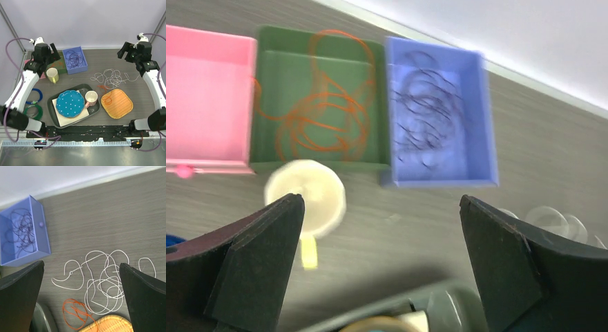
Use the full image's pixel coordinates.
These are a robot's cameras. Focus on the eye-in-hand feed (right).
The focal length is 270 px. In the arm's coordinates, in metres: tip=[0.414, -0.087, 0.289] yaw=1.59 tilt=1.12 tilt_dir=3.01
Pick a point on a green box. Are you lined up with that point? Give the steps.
Green box: at (277, 77)
Where the gripper would land if lowered straight down: (339, 214)
Gap right in the image: about -0.088 m
Gap up in the image: about 0.211 m
Image right, in the arm's axes = (cos(yaw), sin(yaw)) = (cos(1.59), sin(1.59)) = (-0.019, 1.000)
Image up, in the arm's axes = (-sin(yaw), cos(yaw)) = (-1.000, -0.019)
Move = gap right * image right + gap up * image up = -0.088 * (-0.019, 1.000) + 0.211 * (-1.000, -0.019) = (-0.209, -0.092) m
Goal = tip + move = (0.414, -0.087) + (-0.209, -0.092) = (0.205, -0.179) m
Length of the move = sqrt((-0.209)^2 + (-0.092)^2) = 0.228 m
Lined up (within 0.02 m)? 0.228 >= 0.02, so no
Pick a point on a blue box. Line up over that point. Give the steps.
Blue box: at (470, 103)
Where the gripper would land if lowered straight down: (339, 214)
Gap right in the image: about 0.234 m
Gap up in the image: about 0.199 m
Image right, in the arm's axes = (cos(yaw), sin(yaw)) = (cos(1.59), sin(1.59)) = (-0.019, 1.000)
Image up, in the arm's axes = (-sin(yaw), cos(yaw)) = (-1.000, -0.019)
Move = gap right * image right + gap up * image up = 0.234 * (-0.019, 1.000) + 0.199 * (-1.000, -0.019) = (-0.203, 0.230) m
Goal = tip + move = (0.414, -0.087) + (-0.203, 0.230) = (0.211, 0.143) m
Length of the move = sqrt((-0.203)^2 + 0.230^2) = 0.307 m
Already lined up (within 0.02 m)? 0.307 >= 0.02, so no
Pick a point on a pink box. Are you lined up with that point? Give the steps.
Pink box: at (208, 97)
Where the gripper would land if lowered straight down: (339, 214)
Gap right in the image: about -0.176 m
Gap up in the image: about 0.164 m
Image right, in the arm's axes = (cos(yaw), sin(yaw)) = (cos(1.59), sin(1.59)) = (-0.019, 1.000)
Image up, in the arm's axes = (-sin(yaw), cos(yaw)) = (-1.000, -0.019)
Move = gap right * image right + gap up * image up = -0.176 * (-0.019, 1.000) + 0.164 * (-1.000, -0.019) = (-0.161, -0.179) m
Goal = tip + move = (0.414, -0.087) + (-0.161, -0.179) = (0.253, -0.266) m
Length of the move = sqrt((-0.161)^2 + (-0.179)^2) = 0.241 m
Lined up (within 0.02 m)? 0.241 >= 0.02, so no
